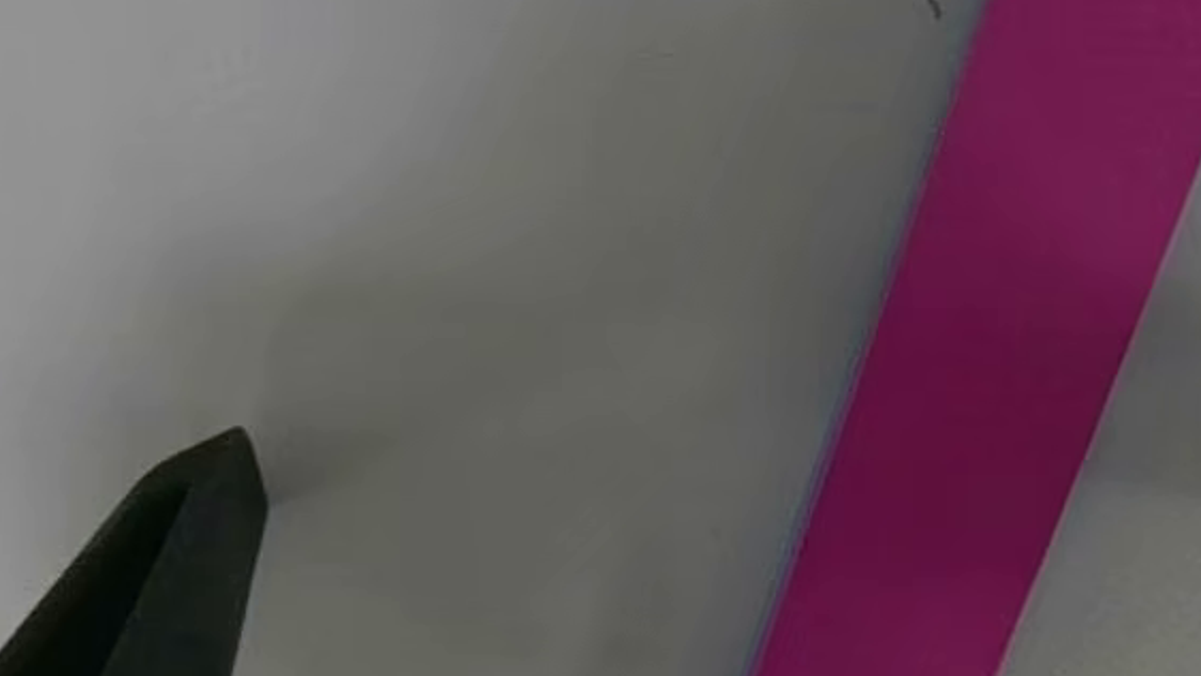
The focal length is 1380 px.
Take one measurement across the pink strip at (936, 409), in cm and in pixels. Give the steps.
Physical span ≈ 2.1 cm
Endpoints: (854, 378), (1080, 465)
Span in pixels = √((1080 - 854)² + (465 - 378)²) = 242 px
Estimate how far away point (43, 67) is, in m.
0.121
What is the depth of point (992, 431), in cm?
12.1
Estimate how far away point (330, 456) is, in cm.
12.9
